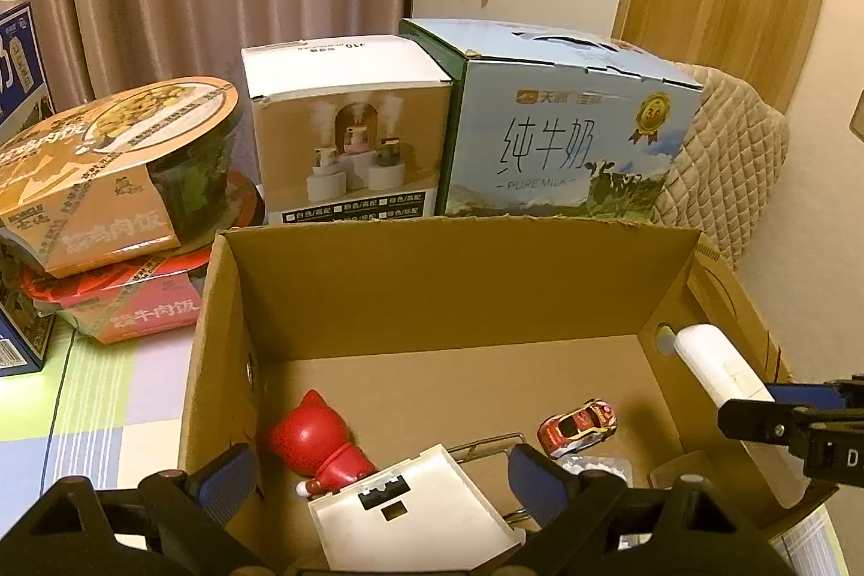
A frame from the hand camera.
<question>If a sideways scanning beam hits the toy car after the red toy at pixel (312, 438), is it travelling toward the left or right?</question>
<answer>Right.</answer>
<question>If the robot turned its wrist camera as little as possible so that the toy car ended up dead centre, would it turn left or right?</question>
<answer>Right.</answer>
